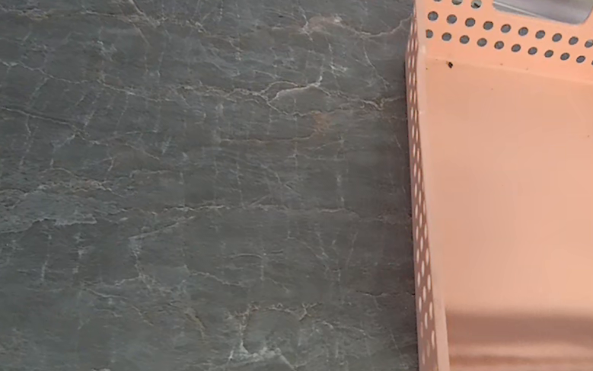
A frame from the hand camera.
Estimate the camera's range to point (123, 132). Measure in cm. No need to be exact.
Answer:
About 38 centimetres
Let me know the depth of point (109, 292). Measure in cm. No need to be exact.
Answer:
About 33 centimetres
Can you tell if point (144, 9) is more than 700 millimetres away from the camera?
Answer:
No
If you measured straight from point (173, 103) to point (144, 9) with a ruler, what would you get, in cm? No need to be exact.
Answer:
About 8 centimetres
